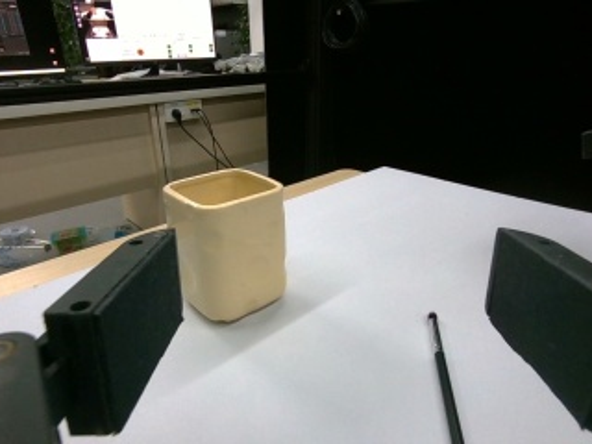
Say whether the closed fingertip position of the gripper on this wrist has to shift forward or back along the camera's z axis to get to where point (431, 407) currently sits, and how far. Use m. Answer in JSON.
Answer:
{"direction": "forward", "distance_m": 0.145}

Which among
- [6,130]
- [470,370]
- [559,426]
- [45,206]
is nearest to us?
[559,426]

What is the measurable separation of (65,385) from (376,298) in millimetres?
333

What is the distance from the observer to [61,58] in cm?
168.0

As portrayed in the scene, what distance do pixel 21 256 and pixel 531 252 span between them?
7.234 feet

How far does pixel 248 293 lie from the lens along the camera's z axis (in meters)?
0.330

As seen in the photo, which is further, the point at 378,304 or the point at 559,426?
the point at 378,304

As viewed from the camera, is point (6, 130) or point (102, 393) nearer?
point (102, 393)

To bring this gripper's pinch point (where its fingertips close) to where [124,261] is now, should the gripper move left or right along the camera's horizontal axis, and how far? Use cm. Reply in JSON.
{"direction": "left", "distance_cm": 4.6}

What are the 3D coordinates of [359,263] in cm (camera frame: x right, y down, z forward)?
(7.0, 4.5, 43.8)

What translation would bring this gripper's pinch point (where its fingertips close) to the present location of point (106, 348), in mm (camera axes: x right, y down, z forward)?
(-43, 13, -48)

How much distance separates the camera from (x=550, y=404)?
10.23 inches

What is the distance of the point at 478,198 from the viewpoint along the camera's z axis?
62.0cm

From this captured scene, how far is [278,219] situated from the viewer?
0.333m

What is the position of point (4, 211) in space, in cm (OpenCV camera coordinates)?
(-102.5, -3.5, 142.5)

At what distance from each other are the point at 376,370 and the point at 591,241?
364 mm

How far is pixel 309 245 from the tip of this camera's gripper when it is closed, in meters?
0.366

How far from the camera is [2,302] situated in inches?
14.54

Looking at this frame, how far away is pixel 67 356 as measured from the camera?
6.5cm

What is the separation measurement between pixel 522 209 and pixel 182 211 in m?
0.491

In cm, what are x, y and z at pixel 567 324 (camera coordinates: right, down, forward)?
(4.8, 1.8, 7.0)

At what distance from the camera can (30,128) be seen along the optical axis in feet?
4.534

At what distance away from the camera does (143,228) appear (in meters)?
2.045

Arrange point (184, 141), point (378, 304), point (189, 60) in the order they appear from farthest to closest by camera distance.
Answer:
point (189, 60) → point (184, 141) → point (378, 304)

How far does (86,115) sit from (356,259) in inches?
54.57

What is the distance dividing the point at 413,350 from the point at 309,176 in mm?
1368

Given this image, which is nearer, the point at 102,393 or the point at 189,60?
the point at 102,393
